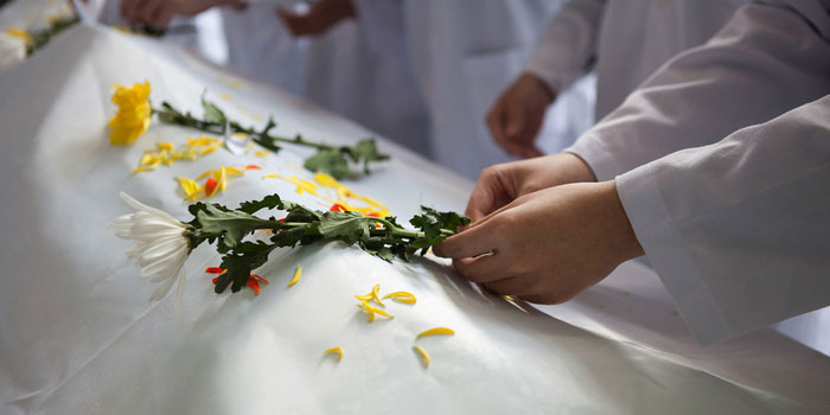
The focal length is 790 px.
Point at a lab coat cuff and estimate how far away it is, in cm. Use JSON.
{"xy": [671, 254], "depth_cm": 61.2}
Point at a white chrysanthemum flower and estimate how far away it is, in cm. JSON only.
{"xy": [155, 246], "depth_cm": 55.4}
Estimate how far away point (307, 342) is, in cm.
54.3
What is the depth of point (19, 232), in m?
0.766
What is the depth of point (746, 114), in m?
0.845
